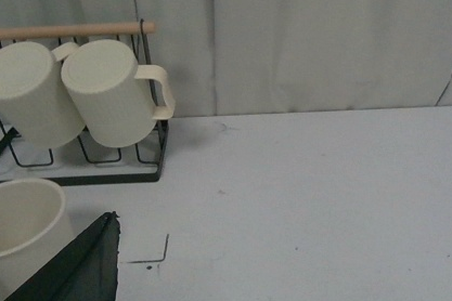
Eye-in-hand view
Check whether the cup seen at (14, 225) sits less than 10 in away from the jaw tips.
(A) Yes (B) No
(B) No
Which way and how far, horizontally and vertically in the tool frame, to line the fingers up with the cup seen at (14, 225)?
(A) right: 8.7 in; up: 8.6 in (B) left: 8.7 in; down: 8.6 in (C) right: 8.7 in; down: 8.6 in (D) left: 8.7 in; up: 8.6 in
(B) left: 8.7 in; down: 8.6 in
